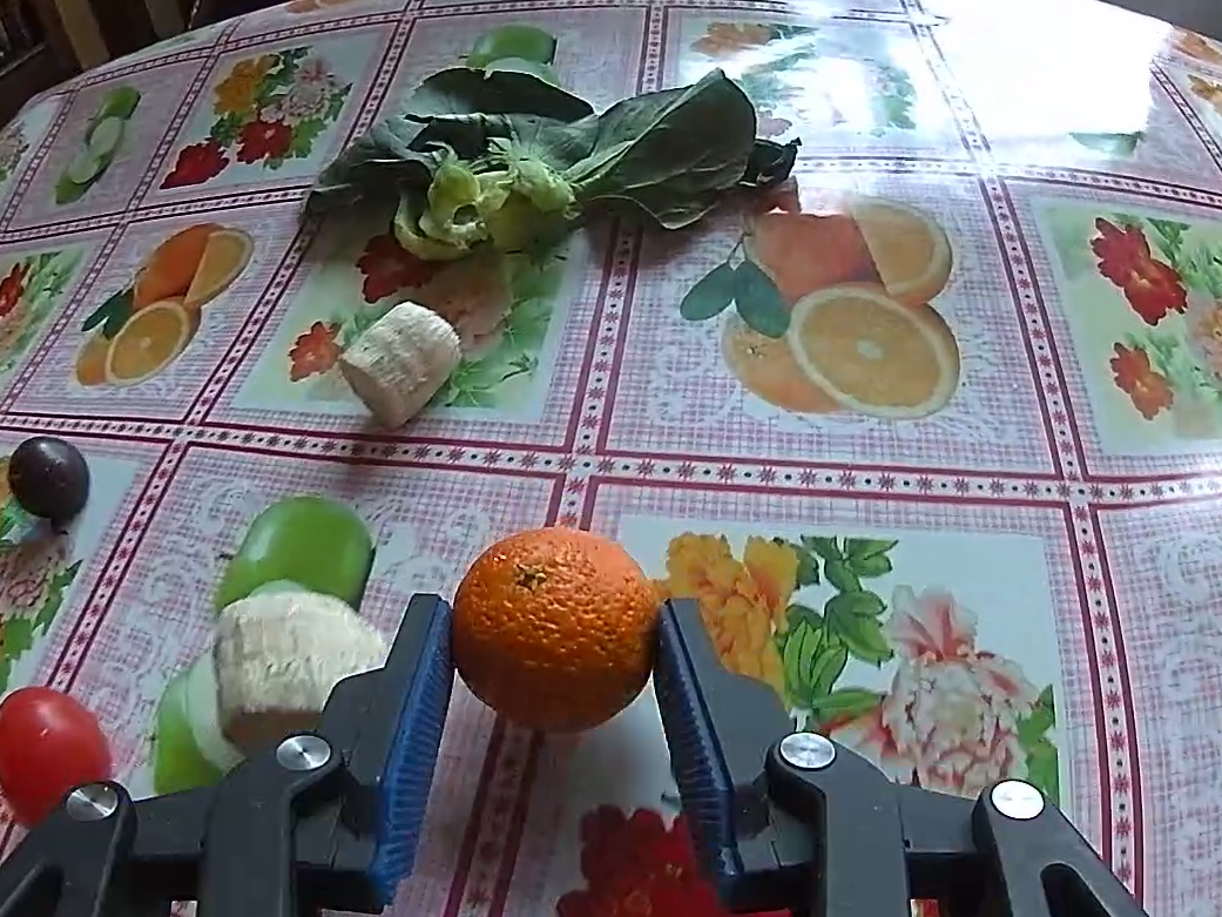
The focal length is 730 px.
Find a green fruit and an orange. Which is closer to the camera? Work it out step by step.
Green fruit: at (304, 540), depth ≈ 17.3 cm
Orange: at (552, 614), depth ≈ 10.9 cm
Comparison: 10.9 < 17.3
Closer to the camera: orange
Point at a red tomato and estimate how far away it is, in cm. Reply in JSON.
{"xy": [49, 747], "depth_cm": 11.4}
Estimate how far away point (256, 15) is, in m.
0.35
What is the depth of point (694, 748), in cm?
8.5
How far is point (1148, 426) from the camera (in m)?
0.14
